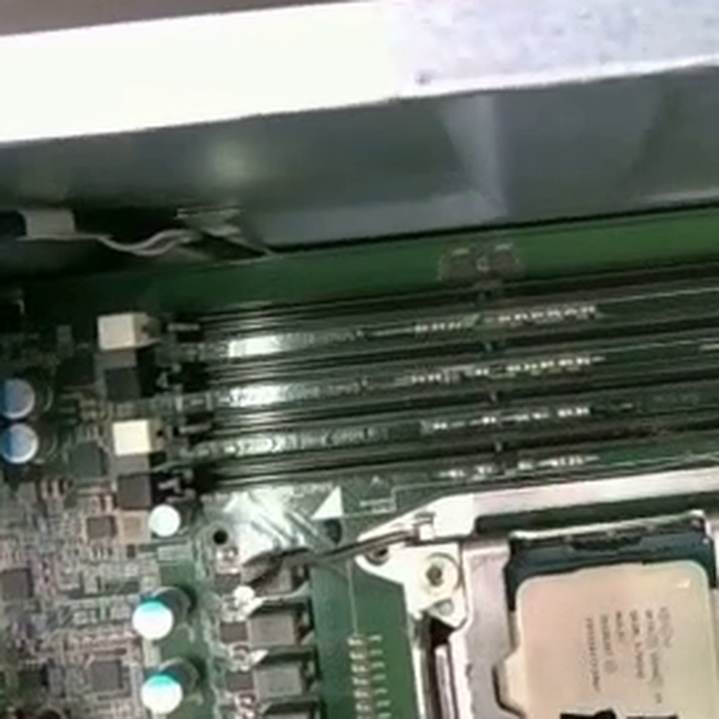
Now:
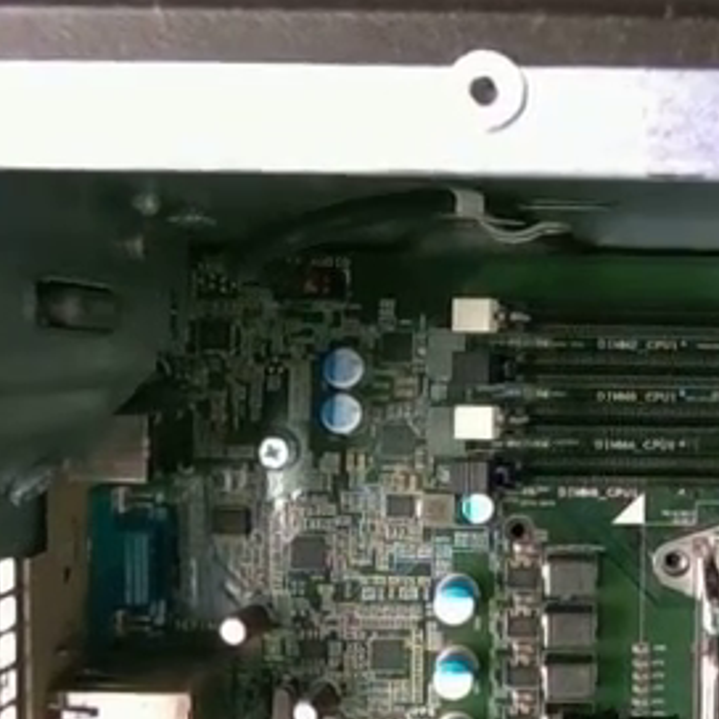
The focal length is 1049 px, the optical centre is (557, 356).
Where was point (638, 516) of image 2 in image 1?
[336, 510]
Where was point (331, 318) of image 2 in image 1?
[10, 350]
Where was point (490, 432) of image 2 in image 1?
[149, 444]
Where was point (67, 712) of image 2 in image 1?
out of view
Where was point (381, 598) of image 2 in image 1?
[94, 620]
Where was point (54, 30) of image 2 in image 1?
out of view
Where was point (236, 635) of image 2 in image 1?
out of view
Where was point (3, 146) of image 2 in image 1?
out of view
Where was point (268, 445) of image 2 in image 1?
out of view
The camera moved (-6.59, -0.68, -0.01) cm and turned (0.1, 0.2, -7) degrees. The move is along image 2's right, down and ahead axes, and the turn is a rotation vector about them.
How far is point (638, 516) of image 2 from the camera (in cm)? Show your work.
In image 1: (336, 510)
Lens distortion: small
Without the rotation = (336, 510) rotated by (-0.1, -0.2, 7) degrees = (315, 484)
Shift in x = 315 - 638 = -323 px
Pixels from centre = 315 - 557 = -242 px
Depth = (focal length * move right - pixels from centre * move ahead) / shift = (1049 * (-6.59) - (-242) * (-0.01)) / (-323) = (-6912.91 - 2.42) / (-323) = -6915.33 / (-323) = 21.4 cm
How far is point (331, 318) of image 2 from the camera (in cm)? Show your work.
In image 1: (10, 350)
Lens distortion: small
Without the rotation = (10, 350) rotated by (-0.1, -0.2, 7) degrees = (10, 285)
Shift in x = 10 - 331 = -321 px
Pixels from centre = 10 - 557 = -547 px
Depth = (focal length * move right - pixels from centre * move ahead) / shift = (1049 * (-6.59) - (-547) * (-0.01)) / (-321) = (-6912.91 - 5.47) / (-321) = -6918.38 / (-321) = 21.6 cm
